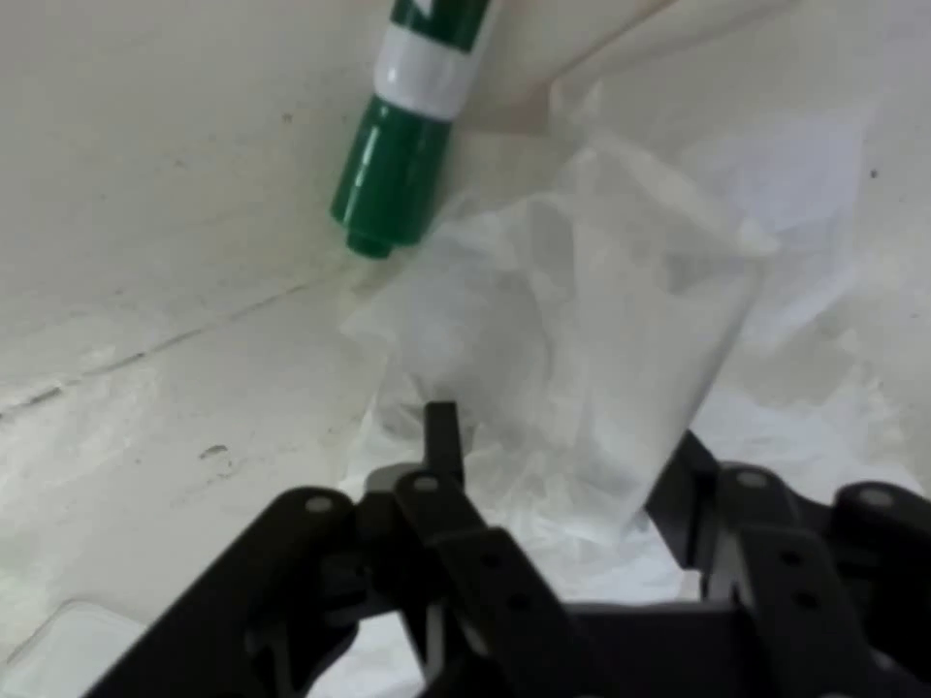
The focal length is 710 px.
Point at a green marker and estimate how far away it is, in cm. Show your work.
Pixel: (399, 165)
Endpoints: (366, 109), (451, 135)
Apparent size = sqrt((451 - 366)^2 + (135 - 109)^2) = 89 px
Real size ≈ 1.6 cm
Distance = focal length * real size / apparent size = 710 * 1.6 / 89 = 12.8 cm
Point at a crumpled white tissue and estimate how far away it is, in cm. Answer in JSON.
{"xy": [574, 320], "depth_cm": 15.7}
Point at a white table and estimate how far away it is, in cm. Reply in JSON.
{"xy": [40, 242], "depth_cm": 13.6}
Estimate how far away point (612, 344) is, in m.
0.155
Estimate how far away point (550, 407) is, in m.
0.165
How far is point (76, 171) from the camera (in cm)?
13.0
